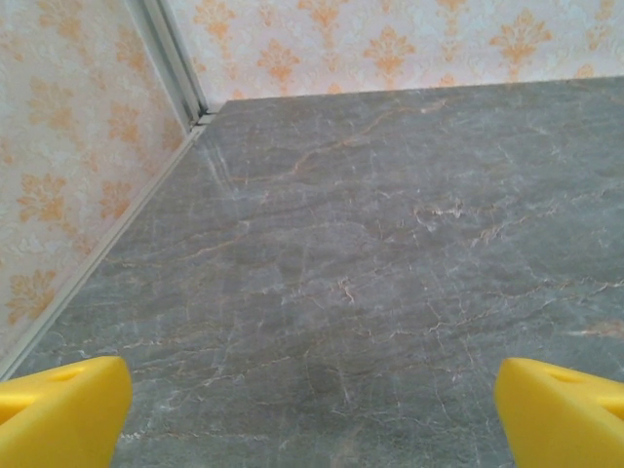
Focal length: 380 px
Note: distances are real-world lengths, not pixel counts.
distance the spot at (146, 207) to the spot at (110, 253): 2.4 in
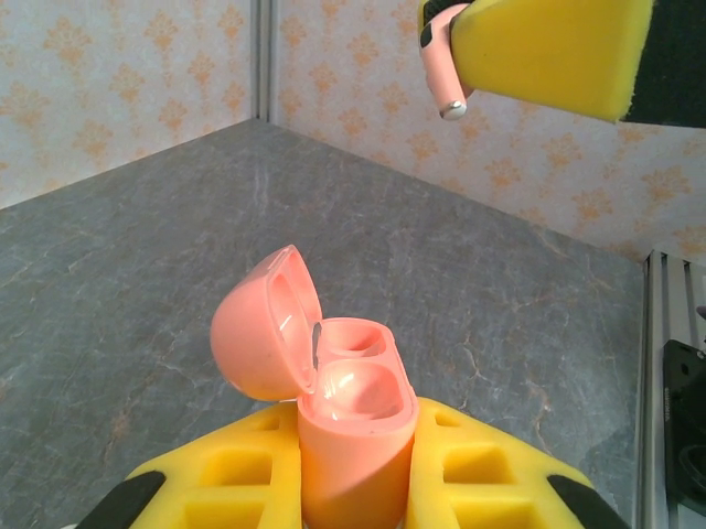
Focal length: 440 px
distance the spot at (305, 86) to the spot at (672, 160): 23.6 in
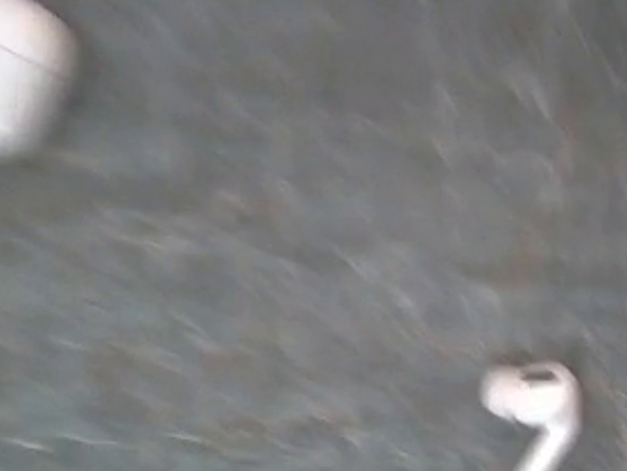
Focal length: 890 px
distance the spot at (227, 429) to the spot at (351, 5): 4.6 in
